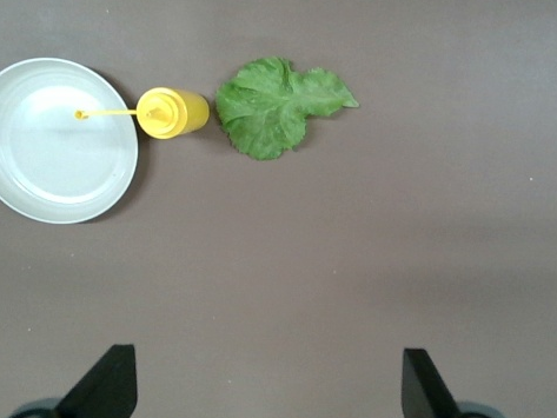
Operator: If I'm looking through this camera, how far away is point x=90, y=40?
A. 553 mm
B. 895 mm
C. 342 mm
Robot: A. 553 mm
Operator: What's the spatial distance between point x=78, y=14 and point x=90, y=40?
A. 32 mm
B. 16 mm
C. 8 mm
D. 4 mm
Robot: A. 32 mm
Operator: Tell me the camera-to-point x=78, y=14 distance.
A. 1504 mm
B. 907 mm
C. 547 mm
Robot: C. 547 mm
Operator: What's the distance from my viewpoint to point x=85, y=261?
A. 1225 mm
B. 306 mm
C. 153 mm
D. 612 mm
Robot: D. 612 mm
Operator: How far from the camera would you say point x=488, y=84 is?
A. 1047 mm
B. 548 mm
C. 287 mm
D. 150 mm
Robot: B. 548 mm
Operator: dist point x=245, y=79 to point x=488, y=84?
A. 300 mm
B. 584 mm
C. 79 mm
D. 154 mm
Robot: A. 300 mm
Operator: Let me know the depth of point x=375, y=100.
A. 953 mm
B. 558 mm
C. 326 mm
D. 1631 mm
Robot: B. 558 mm
